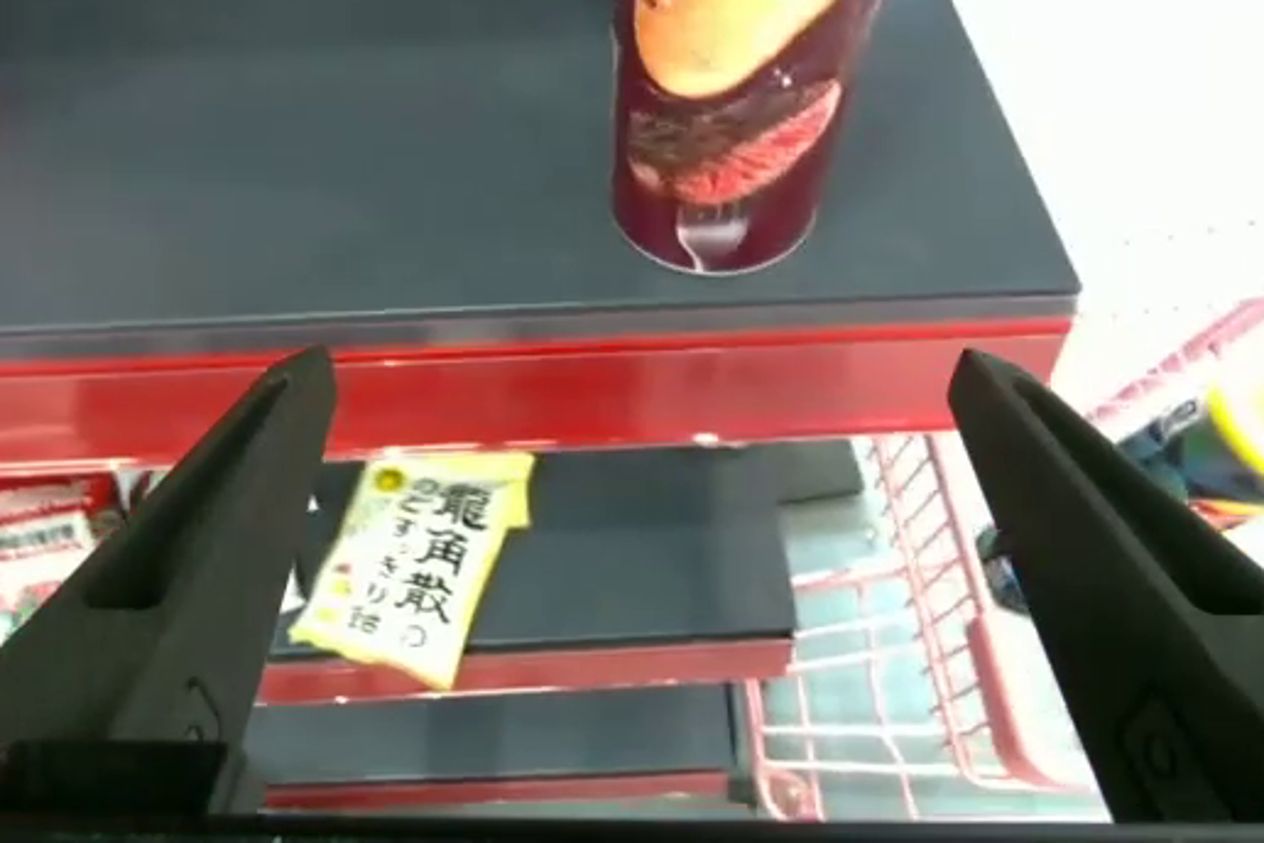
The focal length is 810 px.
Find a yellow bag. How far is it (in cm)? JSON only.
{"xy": [410, 562], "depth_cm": 61.6}
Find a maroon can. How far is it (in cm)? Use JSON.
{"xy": [741, 109], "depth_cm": 19.2}
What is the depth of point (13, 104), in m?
0.309
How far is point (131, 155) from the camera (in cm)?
29.0
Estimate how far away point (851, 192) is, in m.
0.261
